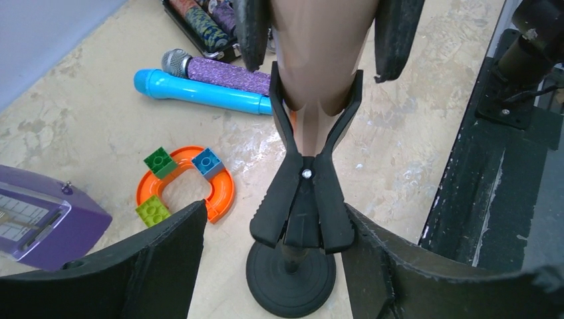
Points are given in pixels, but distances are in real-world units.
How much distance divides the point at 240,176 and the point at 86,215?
0.204 m

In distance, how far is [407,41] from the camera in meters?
0.078

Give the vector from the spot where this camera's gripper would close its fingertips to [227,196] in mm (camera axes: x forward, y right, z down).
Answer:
(245, -74, 23)

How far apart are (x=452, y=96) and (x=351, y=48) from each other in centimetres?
43.6

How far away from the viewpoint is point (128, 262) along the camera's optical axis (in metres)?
0.075

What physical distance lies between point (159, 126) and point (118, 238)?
7.16 inches

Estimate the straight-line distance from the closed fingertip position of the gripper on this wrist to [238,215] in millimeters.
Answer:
256

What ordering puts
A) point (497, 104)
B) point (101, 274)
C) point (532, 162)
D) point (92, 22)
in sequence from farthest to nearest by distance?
point (92, 22) > point (497, 104) > point (532, 162) > point (101, 274)

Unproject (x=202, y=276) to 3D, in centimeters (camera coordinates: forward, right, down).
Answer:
(36.2, -10.7, 14.5)

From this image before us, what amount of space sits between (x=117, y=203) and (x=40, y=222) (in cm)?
9.5

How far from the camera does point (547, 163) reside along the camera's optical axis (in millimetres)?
387

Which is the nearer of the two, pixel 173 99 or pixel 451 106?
pixel 451 106

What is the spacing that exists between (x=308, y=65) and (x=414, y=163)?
357 millimetres

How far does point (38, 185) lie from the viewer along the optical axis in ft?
1.123

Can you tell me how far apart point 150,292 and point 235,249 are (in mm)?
298

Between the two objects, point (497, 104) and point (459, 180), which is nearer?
point (459, 180)

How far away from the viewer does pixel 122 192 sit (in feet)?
1.376

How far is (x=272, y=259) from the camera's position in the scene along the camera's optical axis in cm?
35.8

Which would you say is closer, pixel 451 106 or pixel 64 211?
pixel 64 211

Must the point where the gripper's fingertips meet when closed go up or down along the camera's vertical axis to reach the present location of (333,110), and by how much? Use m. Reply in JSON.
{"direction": "up", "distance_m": 0.046}

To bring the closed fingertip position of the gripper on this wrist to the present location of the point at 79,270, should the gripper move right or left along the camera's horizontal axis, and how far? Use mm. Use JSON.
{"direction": "left", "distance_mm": 41}

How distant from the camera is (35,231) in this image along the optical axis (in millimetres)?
326

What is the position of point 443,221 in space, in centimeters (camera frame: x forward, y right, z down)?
(36.8, 20.3, 7.7)

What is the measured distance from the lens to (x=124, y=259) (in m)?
0.076

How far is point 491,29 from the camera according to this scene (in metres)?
0.510

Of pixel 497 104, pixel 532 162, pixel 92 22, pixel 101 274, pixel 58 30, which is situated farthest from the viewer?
pixel 92 22

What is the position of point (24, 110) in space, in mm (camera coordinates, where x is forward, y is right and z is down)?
(500, -463, -91)
